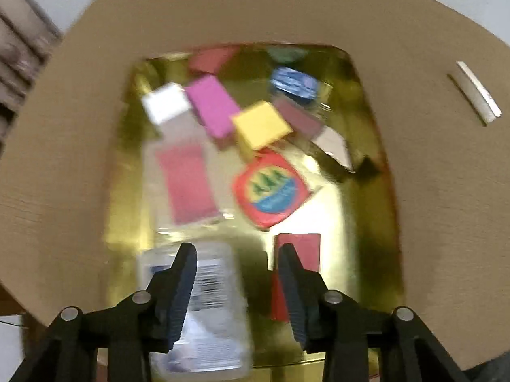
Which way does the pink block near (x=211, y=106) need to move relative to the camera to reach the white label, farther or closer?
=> Closer
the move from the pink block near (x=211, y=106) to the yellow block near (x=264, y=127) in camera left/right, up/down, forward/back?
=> Right by 3.7 cm, down by 2.0 cm, back by 1.9 cm
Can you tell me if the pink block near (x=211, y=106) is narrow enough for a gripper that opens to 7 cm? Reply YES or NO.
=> YES
